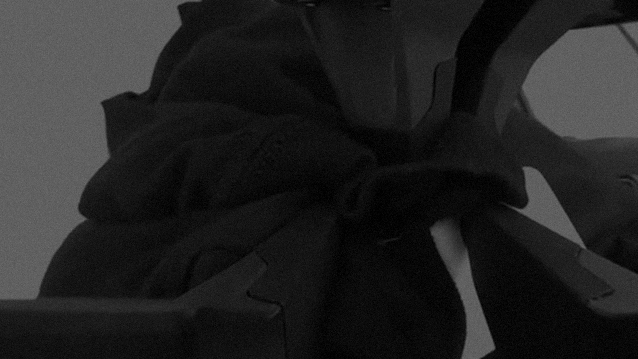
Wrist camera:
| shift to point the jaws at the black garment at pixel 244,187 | 3.9 centimetres left / 0.9 centimetres up |
